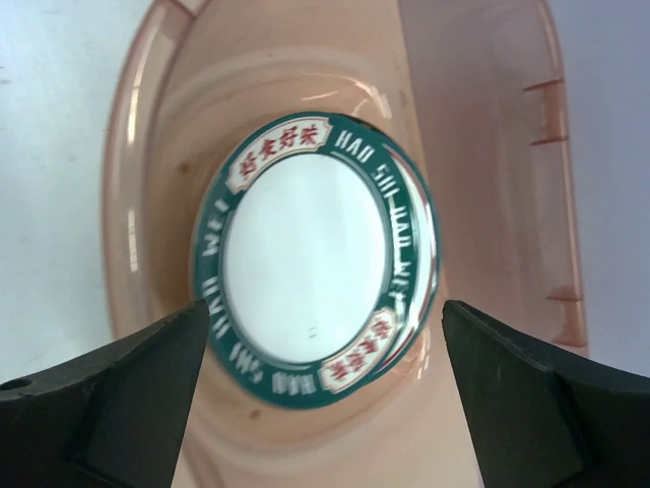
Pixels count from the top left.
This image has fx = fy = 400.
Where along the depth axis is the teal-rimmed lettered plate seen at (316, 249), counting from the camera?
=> About 314 mm.
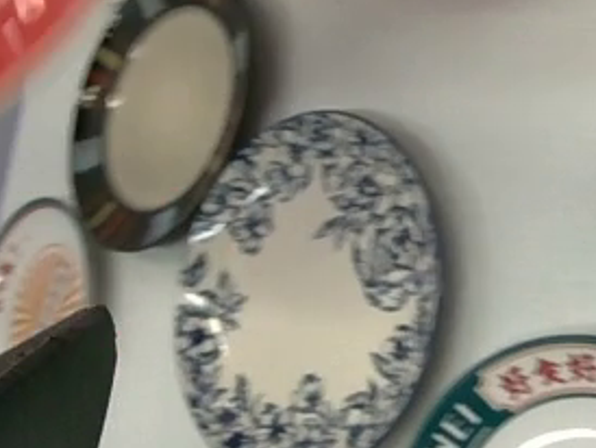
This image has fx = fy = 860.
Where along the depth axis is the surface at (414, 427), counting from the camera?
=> About 435 mm.
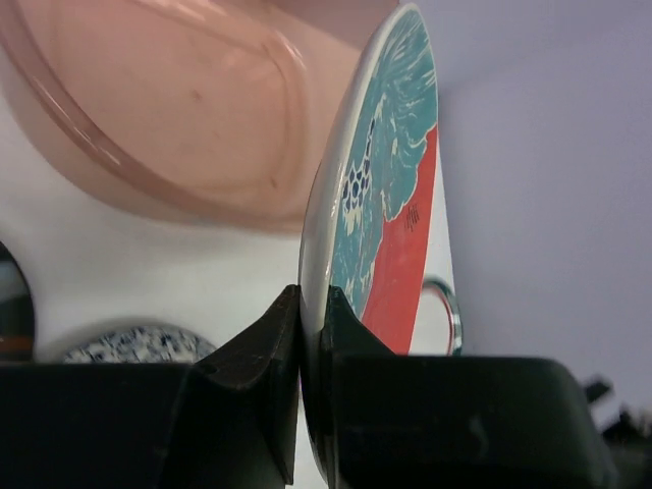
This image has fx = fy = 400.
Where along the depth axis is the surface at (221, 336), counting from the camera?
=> About 432 mm.
